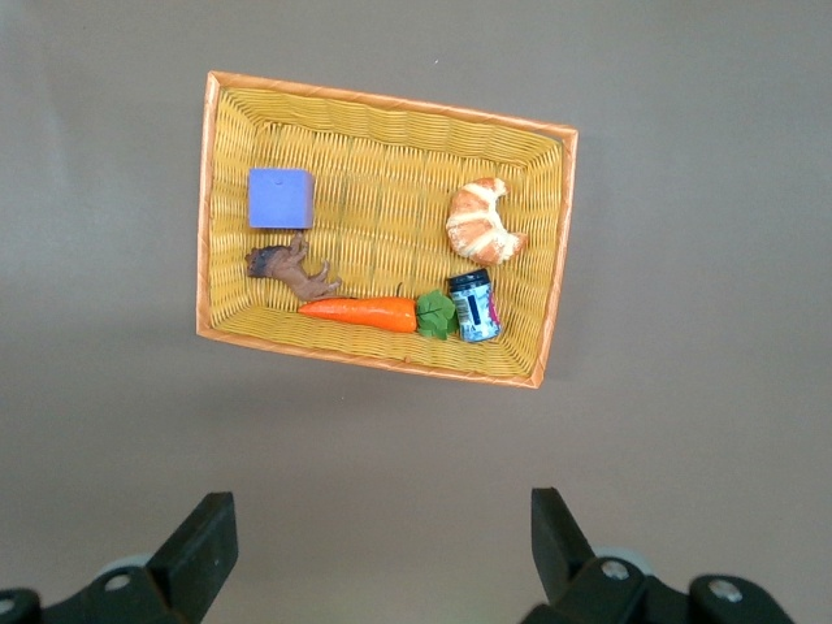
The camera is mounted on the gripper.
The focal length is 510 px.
1. Shooting from very close at one fixed distance, which of the jar or the yellow tray at <388, 159> would need fewer photos stitched together to cover all of it?
the jar
2. To push the cube at <281, 194> toward the croissant, which side of the cube at <281, 194> does my hand go on, left or right, from the camera's view?
left
3. If a gripper carried one of them right in front of its camera, which would leave more of the scene visible, the cube at <281, 194> or the yellow tray at <388, 159>?
the cube
4. To group a napkin with the cube at <281, 194>, which side of the photo, left or right, should it be placed on?
left
